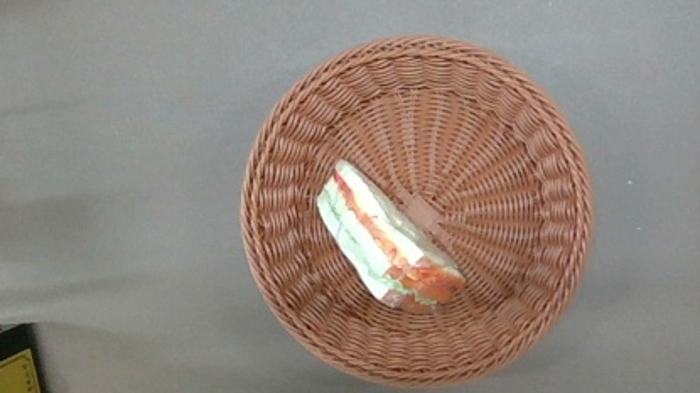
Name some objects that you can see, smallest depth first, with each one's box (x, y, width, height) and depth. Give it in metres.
- wrapped sandwich: [317, 160, 147, 152], 0.485 m
- brown wicker basket: [241, 37, 351, 349], 0.575 m

